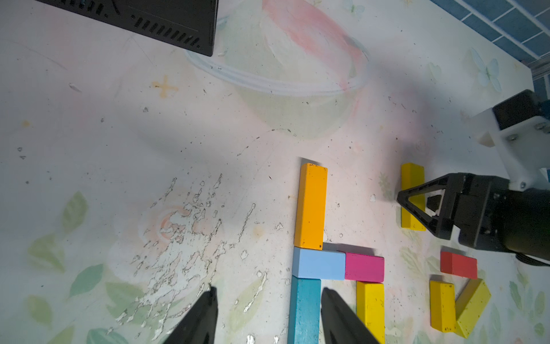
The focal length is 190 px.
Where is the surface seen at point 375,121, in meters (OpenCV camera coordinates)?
(0.157, -0.081, 0.287)

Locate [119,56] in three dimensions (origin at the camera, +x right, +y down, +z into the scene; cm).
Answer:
(-14.6, -11.1, 18.6)

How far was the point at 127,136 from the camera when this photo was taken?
0.18m

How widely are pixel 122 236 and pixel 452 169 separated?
18.88 inches

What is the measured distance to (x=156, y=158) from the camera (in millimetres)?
186

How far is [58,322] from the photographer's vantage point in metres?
0.15

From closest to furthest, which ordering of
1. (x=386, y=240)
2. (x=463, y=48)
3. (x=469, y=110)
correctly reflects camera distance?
(x=386, y=240) < (x=469, y=110) < (x=463, y=48)

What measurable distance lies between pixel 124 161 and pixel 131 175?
0.043 feet

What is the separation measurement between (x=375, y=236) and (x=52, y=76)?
0.38 meters

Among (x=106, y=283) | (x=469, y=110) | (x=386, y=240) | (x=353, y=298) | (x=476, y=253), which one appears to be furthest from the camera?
(x=469, y=110)

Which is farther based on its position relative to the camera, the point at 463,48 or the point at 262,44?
the point at 463,48

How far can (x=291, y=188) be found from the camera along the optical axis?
0.23 meters

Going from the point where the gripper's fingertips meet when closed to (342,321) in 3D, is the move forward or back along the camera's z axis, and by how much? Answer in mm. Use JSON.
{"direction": "back", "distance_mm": 26}

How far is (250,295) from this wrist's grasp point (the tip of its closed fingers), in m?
0.12

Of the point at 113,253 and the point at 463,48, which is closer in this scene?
the point at 113,253

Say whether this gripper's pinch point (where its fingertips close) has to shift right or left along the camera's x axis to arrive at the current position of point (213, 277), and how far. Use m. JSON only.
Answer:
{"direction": "left", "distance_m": 0.056}

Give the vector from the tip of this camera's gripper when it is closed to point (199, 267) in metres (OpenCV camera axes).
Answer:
(-0.068, 0.029, 0.090)

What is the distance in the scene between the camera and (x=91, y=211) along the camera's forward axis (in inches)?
6.47

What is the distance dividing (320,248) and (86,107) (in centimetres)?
26.1

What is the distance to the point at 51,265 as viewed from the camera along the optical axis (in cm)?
15.2

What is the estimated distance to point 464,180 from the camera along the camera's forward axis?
0.623ft

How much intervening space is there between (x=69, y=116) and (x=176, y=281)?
6.53 inches

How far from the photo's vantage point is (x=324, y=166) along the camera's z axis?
24.7cm

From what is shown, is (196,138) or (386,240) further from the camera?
(386,240)

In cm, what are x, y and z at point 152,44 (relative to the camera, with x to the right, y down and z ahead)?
(-12.1, -13.0, 19.7)

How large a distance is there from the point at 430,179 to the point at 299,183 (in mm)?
240

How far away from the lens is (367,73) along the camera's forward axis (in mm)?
296
